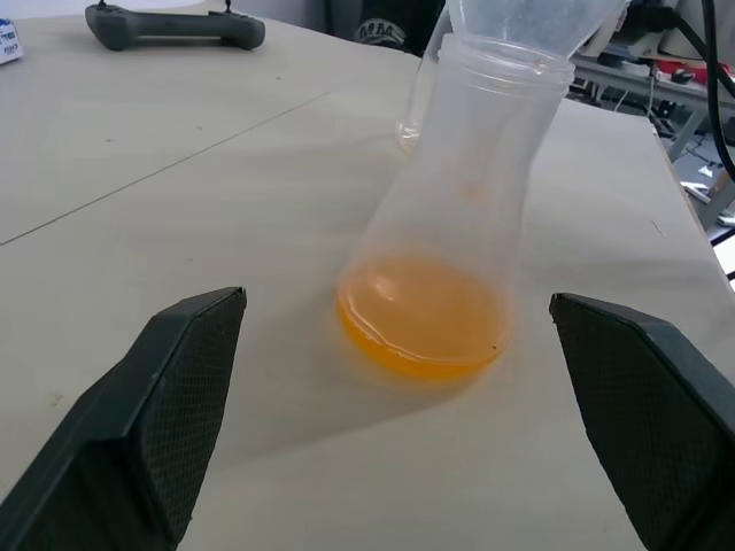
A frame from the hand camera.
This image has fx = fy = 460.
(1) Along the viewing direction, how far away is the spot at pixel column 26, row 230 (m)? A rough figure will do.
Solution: It's 0.22 metres away.
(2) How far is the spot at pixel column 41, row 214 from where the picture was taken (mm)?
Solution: About 236 millimetres.
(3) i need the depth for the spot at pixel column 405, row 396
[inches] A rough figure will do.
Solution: Roughly 7 inches.
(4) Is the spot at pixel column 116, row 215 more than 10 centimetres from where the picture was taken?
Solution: yep
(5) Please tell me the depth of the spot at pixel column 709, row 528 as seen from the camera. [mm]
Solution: Maybe 62 millimetres.
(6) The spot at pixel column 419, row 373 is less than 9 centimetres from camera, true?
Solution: nope
